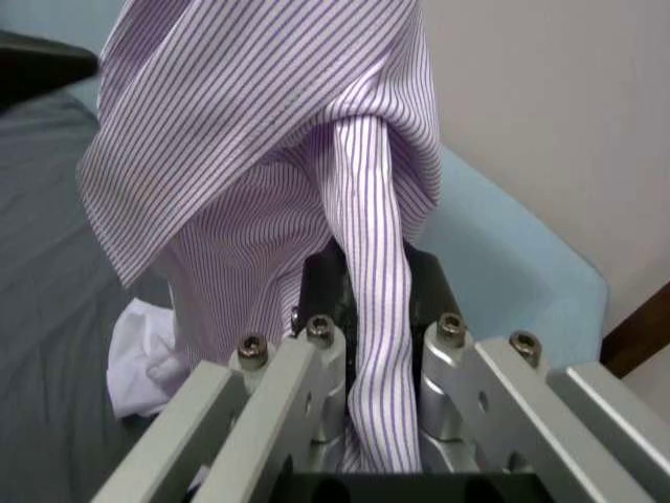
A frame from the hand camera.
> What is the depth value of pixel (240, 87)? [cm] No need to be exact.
Roughly 11 cm
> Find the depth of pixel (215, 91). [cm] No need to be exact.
Roughly 11 cm
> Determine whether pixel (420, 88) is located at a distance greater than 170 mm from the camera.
No
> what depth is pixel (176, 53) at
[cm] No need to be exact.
Roughly 11 cm
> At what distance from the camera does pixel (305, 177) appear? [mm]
Roughly 135 mm
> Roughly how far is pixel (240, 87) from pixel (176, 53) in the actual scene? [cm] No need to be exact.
Roughly 2 cm
